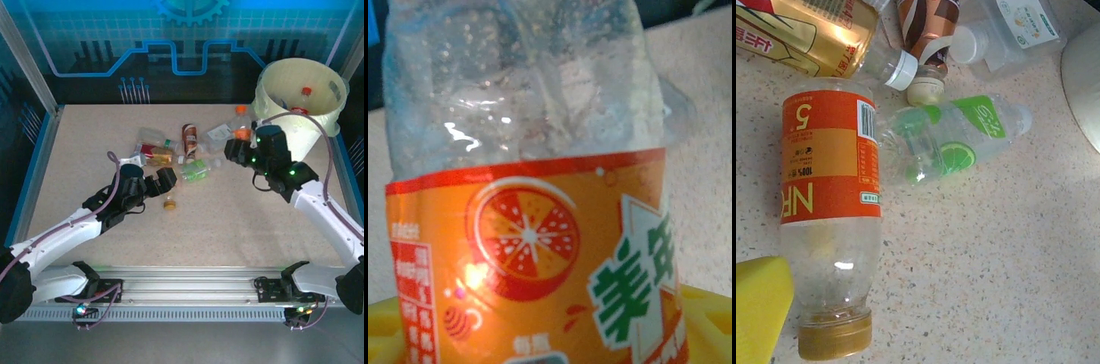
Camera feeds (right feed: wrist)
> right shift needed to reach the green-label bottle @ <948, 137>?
nope
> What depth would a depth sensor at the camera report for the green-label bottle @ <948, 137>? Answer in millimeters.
About 253 millimetres.
